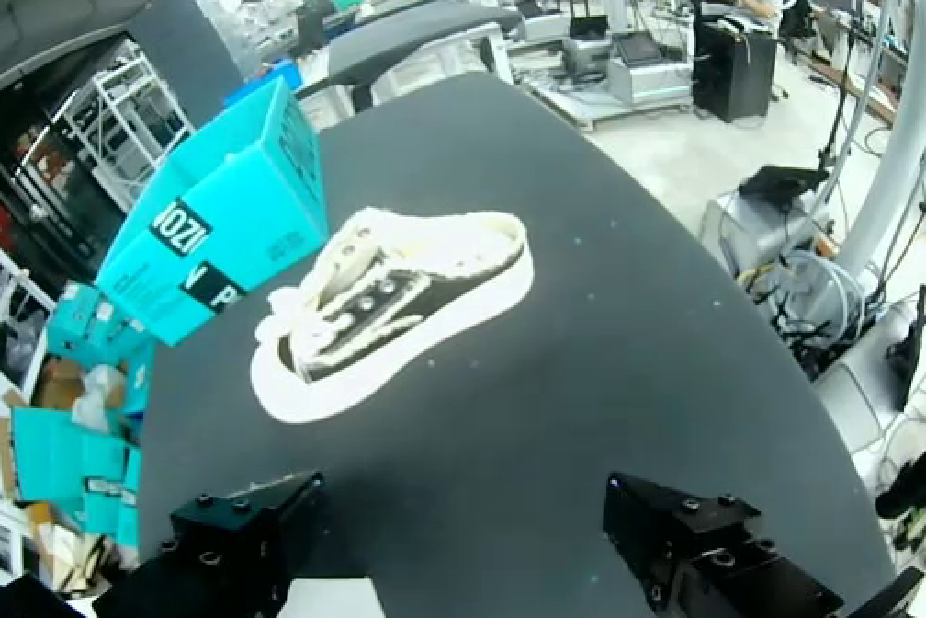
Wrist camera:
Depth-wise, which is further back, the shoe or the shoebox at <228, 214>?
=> The shoebox, I'd say.
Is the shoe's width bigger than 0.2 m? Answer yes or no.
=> no
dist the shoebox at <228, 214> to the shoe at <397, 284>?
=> Straight line: 0.256 m.
